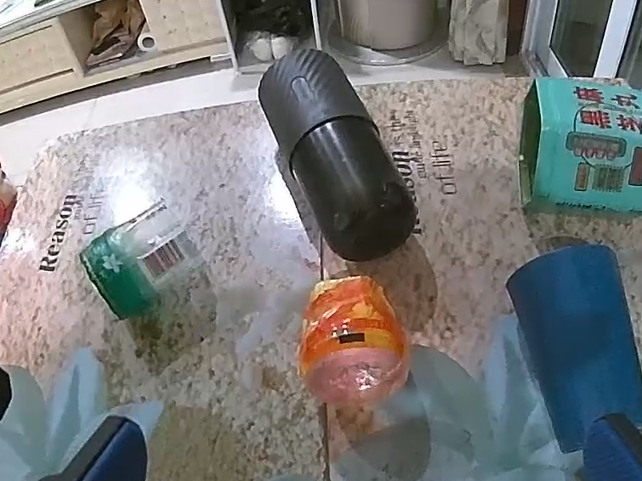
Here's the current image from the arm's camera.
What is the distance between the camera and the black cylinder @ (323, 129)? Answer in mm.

359 mm

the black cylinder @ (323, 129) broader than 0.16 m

Nope

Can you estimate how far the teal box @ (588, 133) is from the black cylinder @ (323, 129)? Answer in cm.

18.2 cm

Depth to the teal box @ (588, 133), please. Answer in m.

0.314 m

